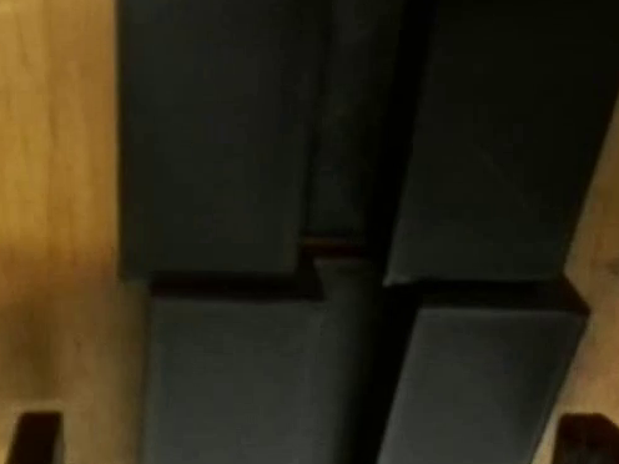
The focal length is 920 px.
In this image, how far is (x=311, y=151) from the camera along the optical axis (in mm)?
130

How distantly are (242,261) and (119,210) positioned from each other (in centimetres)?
2.0

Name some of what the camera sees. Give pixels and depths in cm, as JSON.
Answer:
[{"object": "black bar", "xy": [222, 463], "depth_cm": 15.2}, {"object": "black rail", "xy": [210, 112], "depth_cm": 12.3}]

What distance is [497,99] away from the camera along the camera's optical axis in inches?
5.03

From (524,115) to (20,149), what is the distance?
7.1 cm

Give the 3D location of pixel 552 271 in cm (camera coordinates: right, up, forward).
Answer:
(3.5, -0.6, 14.3)

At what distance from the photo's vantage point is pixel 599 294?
0.163 metres

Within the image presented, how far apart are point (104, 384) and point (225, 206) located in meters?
0.049

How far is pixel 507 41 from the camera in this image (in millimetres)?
124

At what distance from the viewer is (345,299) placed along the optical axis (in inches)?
5.78

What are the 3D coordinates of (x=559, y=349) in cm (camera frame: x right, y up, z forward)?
(3.7, -1.8, 14.8)

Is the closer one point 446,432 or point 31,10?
point 31,10

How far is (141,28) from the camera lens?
116 millimetres

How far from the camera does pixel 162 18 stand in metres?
0.116

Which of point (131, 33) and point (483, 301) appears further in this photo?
point (483, 301)

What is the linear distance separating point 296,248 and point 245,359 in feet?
0.065

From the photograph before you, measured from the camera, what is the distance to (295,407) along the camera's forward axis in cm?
14.8

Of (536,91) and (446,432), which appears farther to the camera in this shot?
(446,432)
